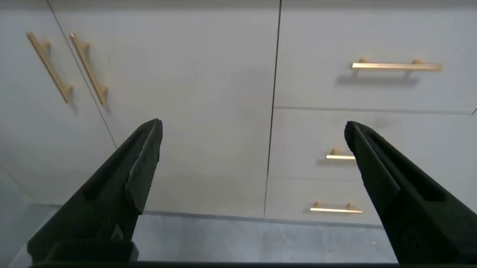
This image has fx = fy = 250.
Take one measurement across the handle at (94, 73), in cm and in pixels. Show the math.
True size ≈ 13.7 cm
Opposite edges: (79, 40), (107, 102)
Size in pixels = sqrt((107 - 79)^2 + (102 - 40)^2) = 68 px
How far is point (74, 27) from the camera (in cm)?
43.1
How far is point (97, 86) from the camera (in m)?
0.51
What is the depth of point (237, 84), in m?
0.48
